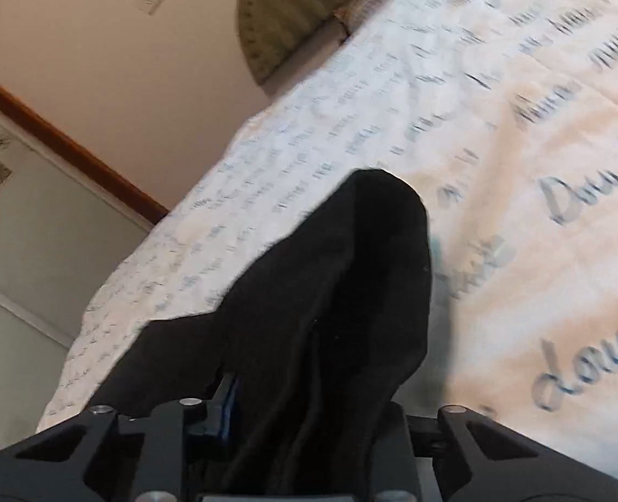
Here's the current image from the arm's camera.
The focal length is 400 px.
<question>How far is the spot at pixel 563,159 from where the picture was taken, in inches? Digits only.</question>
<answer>7.0</answer>
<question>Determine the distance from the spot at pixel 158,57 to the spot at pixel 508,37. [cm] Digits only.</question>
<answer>139.7</answer>
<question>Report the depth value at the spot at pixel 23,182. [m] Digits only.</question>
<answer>1.305</answer>
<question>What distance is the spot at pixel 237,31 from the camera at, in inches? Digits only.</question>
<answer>50.5</answer>
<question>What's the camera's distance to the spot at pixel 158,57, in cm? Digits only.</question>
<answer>133.9</answer>
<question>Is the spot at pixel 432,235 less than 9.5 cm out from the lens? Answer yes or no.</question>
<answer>No.</answer>
